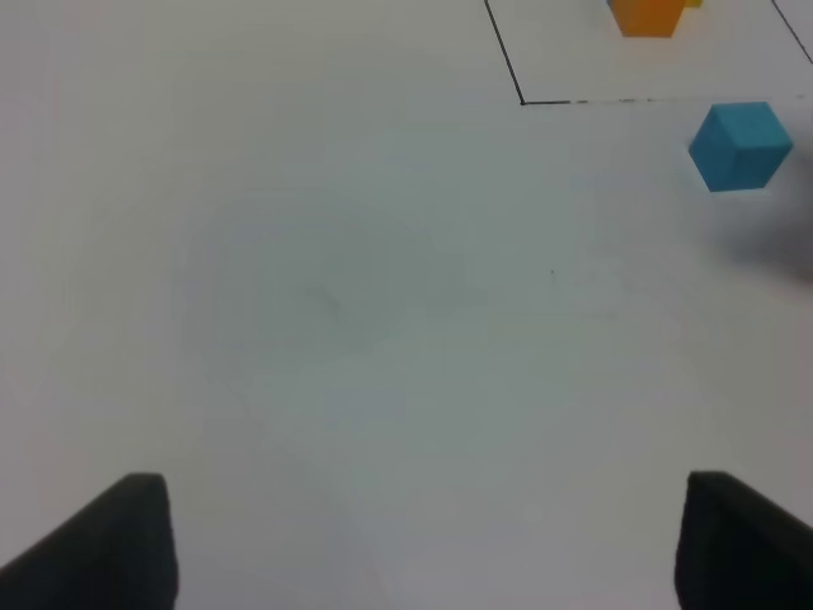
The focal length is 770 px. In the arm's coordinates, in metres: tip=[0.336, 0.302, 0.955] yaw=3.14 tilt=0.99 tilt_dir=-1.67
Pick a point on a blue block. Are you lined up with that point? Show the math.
Blue block: pixel (742, 148)
Spot straight below the gripper: below the image
Error right in the image: about 0.226 m
Error up in the image: about 0.290 m
Image right, in the arm's axes = (cos(yaw), sin(yaw)) = (cos(3.14), sin(3.14)) = (-1.000, 0.002)
Image up, in the arm's axes = (-sin(yaw), cos(yaw)) = (-0.002, -1.000)
Move = error right * image right + error up * image up = 0.226 * (-1.000, 0.002) + 0.290 * (-0.002, -1.000) = (-0.227, -0.290) m
New position = tip + move = (0.336, 0.302) + (-0.227, -0.290) = (0.109, 0.012) m
Length of the move = sqrt((-0.227)^2 + (-0.290)^2) = 0.368 m
Lined up (within 0.02 m)? 0.368 >= 0.02, so no
